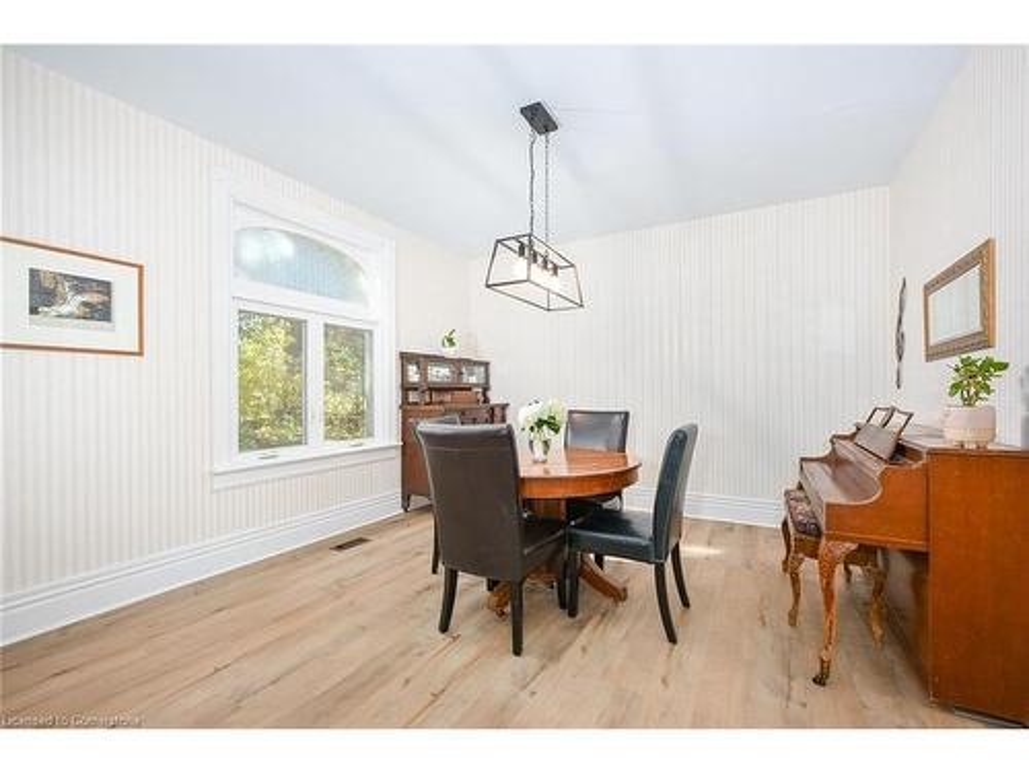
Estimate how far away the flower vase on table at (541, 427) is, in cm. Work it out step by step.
Opposite edges: (541, 399), (541, 462)
Physical span ≈ 36.4 cm
Span in pixels = 462 − 399 = 63 px
Focal length ≈ 440 px
Distance = focal length × physical span / span in pixels = 440 × 36.4 / 63 = 254.2 cm
